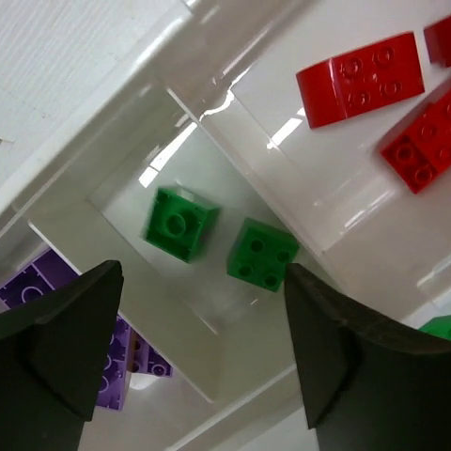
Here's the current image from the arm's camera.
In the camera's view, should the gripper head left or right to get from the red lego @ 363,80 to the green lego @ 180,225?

left

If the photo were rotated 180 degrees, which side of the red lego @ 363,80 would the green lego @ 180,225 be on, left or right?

right

